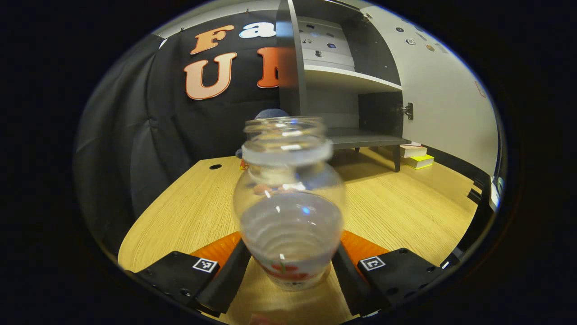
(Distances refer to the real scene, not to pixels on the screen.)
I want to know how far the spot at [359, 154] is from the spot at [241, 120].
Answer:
59.8 centimetres
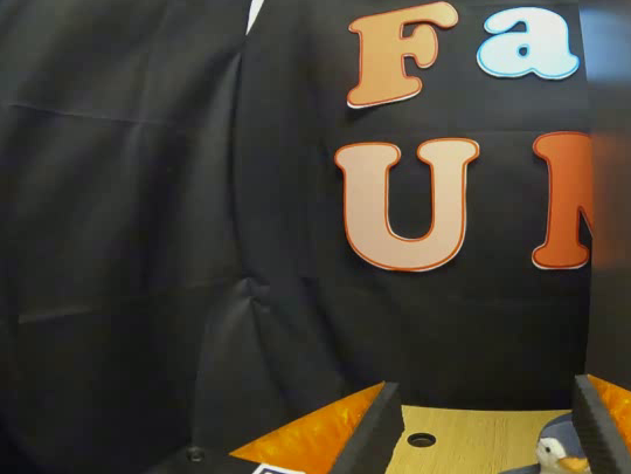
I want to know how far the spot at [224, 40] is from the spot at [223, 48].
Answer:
3.1 centimetres
